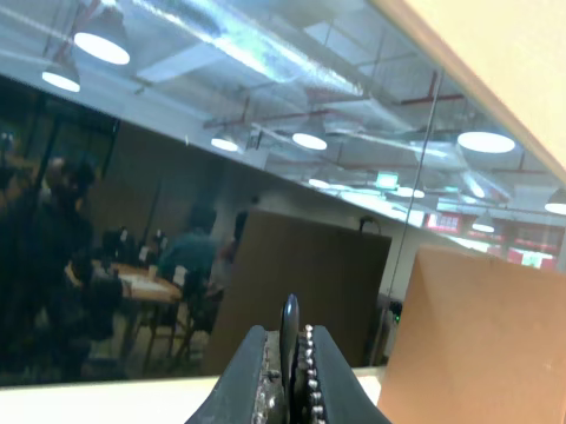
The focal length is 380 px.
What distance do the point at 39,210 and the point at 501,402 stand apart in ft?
3.209

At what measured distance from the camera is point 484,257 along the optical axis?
3.064ft

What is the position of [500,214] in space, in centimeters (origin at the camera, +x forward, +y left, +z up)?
(183.8, -106.1, -1.4)

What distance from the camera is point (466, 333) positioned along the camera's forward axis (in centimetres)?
91.7

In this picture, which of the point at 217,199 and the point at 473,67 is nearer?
the point at 217,199

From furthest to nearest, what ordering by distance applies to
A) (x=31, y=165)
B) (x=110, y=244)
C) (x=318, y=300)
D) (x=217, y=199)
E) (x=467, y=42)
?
1. (x=467, y=42)
2. (x=318, y=300)
3. (x=217, y=199)
4. (x=110, y=244)
5. (x=31, y=165)

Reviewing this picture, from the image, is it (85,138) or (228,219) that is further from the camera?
(228,219)

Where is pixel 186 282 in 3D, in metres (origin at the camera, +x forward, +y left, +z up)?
(0.731, 0.182, -0.133)

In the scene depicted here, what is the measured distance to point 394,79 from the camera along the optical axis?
44.19 inches

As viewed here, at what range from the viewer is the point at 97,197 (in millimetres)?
615

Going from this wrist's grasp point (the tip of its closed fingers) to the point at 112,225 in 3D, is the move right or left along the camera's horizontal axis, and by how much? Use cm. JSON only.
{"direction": "left", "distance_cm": 28.2}

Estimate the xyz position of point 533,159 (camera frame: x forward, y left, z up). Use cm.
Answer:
(174.1, -116.3, 24.4)

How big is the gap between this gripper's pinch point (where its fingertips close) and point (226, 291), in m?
0.719

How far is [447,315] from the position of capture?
96.2cm

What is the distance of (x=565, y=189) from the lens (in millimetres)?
1994

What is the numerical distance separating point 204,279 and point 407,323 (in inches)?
23.47

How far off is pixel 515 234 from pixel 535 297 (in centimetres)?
134.0

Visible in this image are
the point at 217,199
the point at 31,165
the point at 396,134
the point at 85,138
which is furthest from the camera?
the point at 396,134

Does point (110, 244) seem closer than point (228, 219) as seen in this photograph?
Yes

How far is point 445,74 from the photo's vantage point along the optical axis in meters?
1.118

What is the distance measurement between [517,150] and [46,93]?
180.8cm

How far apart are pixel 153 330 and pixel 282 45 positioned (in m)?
0.679

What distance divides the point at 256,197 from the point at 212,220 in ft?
0.364

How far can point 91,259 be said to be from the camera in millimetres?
621

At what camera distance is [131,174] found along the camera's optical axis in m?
0.645

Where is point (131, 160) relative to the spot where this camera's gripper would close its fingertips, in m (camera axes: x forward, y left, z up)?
(0.547, 0.254, 0.119)

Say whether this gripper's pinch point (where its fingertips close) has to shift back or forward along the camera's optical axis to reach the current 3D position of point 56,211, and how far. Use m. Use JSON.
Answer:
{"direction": "forward", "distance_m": 0.488}
